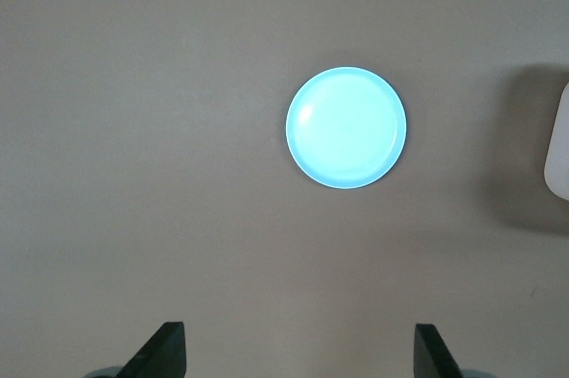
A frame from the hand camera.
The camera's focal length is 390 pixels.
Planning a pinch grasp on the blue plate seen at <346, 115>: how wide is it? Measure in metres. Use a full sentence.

Side to side, the width of the blue plate seen at <346, 115> is about 0.184m.

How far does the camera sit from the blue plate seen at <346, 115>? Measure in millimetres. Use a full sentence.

In camera coordinates, the blue plate seen at <346, 115> has a depth of 606mm.

